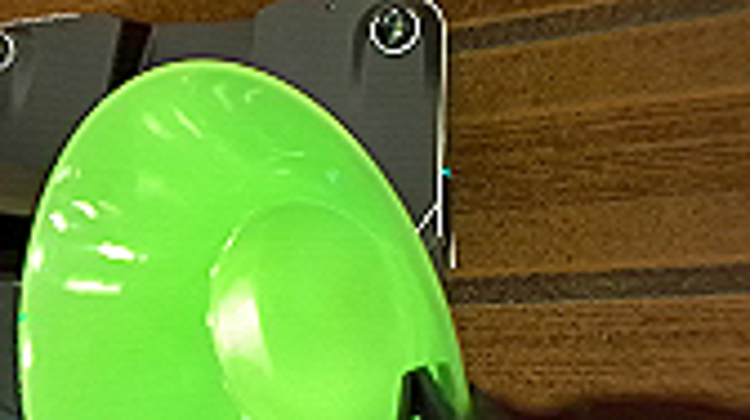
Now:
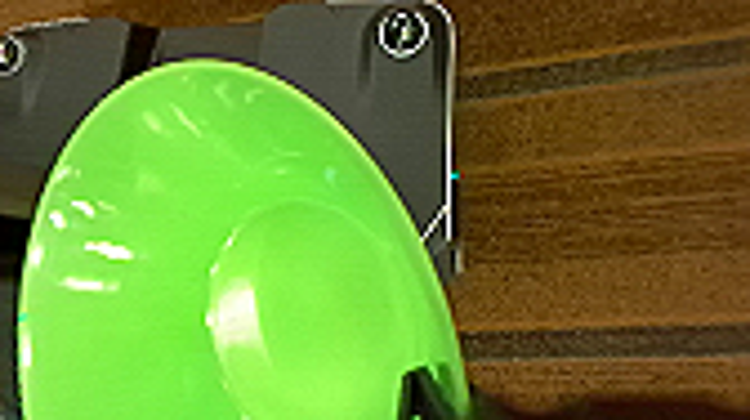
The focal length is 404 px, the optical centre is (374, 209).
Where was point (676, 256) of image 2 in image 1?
[667, 200]
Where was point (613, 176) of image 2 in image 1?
[607, 123]
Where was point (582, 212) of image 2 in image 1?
[577, 158]
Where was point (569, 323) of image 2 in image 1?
[562, 267]
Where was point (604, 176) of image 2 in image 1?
[599, 123]
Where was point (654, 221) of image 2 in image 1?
[645, 166]
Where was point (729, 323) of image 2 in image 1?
[719, 264]
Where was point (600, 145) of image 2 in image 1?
[594, 93]
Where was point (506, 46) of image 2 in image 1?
out of view
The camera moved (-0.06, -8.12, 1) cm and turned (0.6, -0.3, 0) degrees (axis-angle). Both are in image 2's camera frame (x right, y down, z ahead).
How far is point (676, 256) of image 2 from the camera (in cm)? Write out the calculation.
Match in image 1: (667, 200)
Lens distortion: small
Corrected for the turn = (667, 200) rotated by (-0.6, 0.3, 0) degrees = (670, 204)
Parallax in y = 204 - 256 = -52 px
Pixels from centre = 204 - 209 = -5 px
Depth = (focal length * move down - pixels from centre * move ahead) / parallax = (404 * (-8.12) - (-5) * 1) / (-52) = (-3280.48 - (-5)) / (-52) = -3275.48 / (-52) = 63.0 cm
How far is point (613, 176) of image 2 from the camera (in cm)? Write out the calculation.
Match in image 1: (607, 123)
Lens distortion: small
Corrected for the turn = (607, 123) rotated by (-0.6, 0.3, 0) degrees = (609, 127)
Parallax in y = 127 - 176 = -49 px
Pixels from centre = 127 - 209 = -82 px
Depth = (focal length * move down - pixels from centre * move ahead) / parallax = (404 * (-8.12) - (-82) * 1) / (-49) = (-3280.48 - (-82)) / (-49) = -3198.48 / (-49) = 65.3 cm
